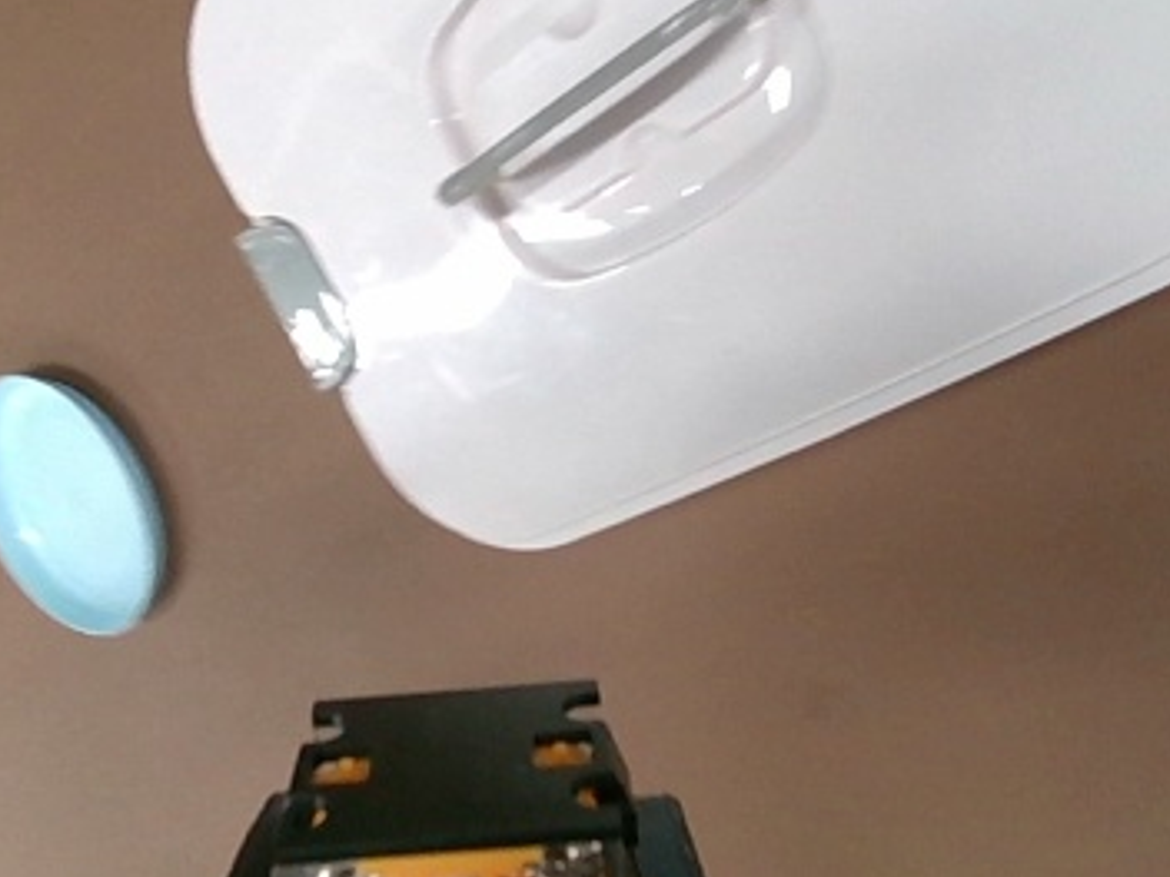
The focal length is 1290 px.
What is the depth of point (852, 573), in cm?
56.1
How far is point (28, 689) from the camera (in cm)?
100.1
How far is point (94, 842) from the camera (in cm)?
101.6
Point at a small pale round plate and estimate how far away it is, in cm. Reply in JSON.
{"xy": [61, 486], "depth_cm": 86.8}
